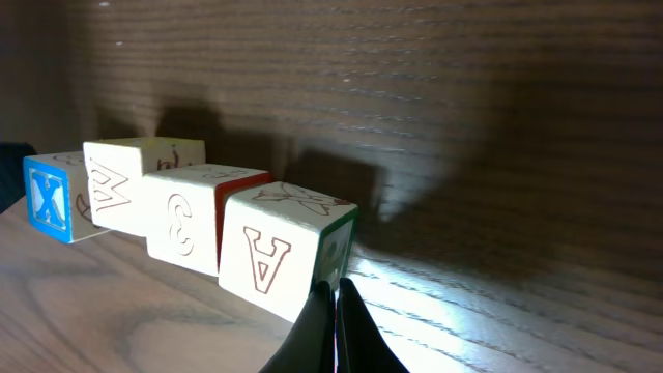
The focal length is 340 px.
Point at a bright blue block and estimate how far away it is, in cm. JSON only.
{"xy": [47, 180], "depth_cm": 13.2}
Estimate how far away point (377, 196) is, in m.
0.108
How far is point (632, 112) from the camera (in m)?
0.078
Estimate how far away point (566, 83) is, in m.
0.082
